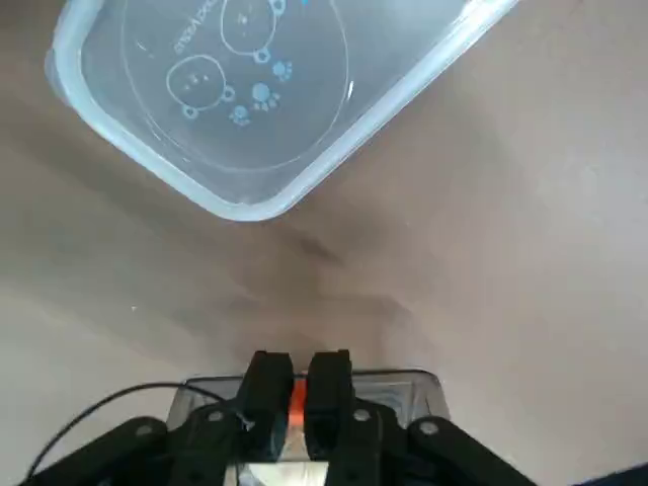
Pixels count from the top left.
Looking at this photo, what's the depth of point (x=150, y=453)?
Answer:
9.2 cm
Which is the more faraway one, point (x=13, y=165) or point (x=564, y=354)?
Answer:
point (x=564, y=354)
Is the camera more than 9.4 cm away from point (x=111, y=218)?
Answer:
yes
